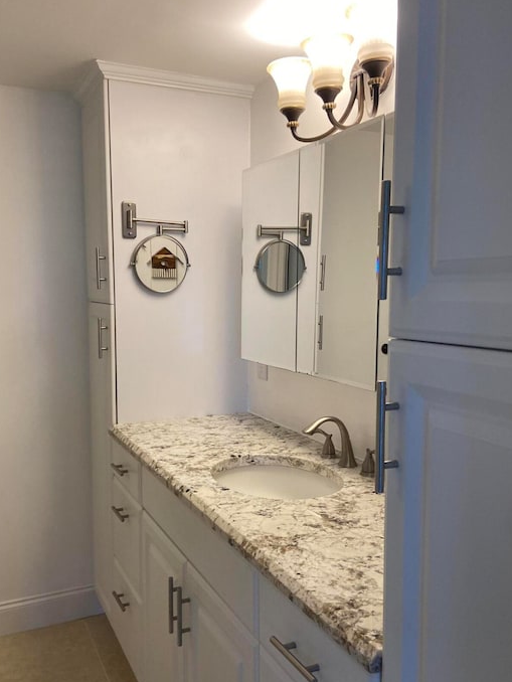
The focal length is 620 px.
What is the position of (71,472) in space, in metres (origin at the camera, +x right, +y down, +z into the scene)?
(-0.83, 0.59, 2.75)

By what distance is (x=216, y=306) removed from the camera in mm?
2546

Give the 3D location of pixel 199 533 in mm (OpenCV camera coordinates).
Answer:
(-143, 488, 1558)

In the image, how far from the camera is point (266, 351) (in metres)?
2.29

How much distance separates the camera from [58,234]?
2655mm

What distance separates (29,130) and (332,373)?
1.65m

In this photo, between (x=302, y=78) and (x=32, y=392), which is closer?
(x=302, y=78)

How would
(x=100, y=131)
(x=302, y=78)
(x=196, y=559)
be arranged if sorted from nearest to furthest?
(x=196, y=559)
(x=302, y=78)
(x=100, y=131)

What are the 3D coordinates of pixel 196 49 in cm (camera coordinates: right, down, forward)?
(-20, -98, 213)

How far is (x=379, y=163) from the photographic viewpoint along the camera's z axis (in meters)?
1.67

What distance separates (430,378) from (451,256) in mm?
153

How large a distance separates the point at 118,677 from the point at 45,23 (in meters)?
2.34

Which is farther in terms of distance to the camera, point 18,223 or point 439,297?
point 18,223

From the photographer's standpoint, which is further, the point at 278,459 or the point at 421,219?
the point at 278,459

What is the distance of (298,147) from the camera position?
224 cm

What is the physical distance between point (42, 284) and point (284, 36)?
54.6 inches

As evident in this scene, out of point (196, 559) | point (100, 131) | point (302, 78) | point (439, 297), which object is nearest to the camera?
point (439, 297)

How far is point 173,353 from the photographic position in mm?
2480

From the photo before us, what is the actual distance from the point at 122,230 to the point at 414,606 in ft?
6.05

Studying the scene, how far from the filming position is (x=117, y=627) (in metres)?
2.42

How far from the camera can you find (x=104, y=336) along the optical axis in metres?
2.44

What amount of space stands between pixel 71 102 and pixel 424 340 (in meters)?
2.32

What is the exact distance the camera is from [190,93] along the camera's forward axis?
7.94ft
